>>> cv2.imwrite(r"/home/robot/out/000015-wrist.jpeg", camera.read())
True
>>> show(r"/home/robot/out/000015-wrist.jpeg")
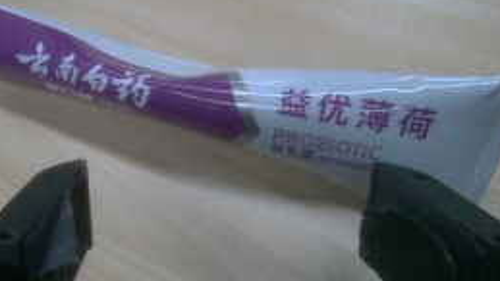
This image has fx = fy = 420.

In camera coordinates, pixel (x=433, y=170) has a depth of 12 cm.
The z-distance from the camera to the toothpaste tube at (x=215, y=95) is 12 cm.
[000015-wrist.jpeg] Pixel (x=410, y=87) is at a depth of 12 cm.
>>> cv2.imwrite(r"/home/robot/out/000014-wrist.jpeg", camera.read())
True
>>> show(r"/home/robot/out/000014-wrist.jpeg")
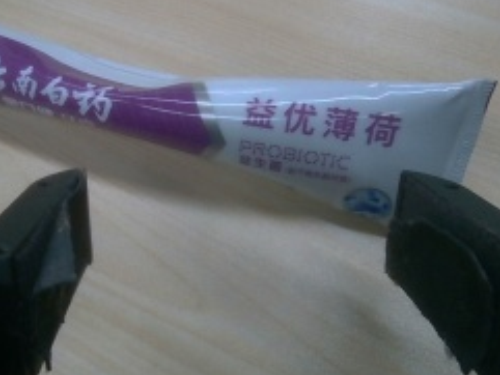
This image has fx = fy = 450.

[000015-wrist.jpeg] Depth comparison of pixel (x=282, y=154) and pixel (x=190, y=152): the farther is pixel (x=190, y=152).
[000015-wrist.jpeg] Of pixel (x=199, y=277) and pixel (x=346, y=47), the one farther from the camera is pixel (x=346, y=47).
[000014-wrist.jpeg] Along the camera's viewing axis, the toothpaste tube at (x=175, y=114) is 12 cm out.
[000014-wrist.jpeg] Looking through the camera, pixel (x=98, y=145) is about 15 cm away.
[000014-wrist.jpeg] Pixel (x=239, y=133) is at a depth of 12 cm.
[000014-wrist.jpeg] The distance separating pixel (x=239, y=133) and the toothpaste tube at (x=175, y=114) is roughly 2 cm.
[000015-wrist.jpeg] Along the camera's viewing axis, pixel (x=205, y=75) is 12 cm out.
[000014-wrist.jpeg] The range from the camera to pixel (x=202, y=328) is 13 cm.
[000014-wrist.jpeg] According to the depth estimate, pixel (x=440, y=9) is 17 cm from the camera.
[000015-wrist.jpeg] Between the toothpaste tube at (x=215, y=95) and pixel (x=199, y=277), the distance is 6 cm.
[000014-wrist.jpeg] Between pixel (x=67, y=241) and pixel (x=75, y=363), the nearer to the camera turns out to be pixel (x=67, y=241).
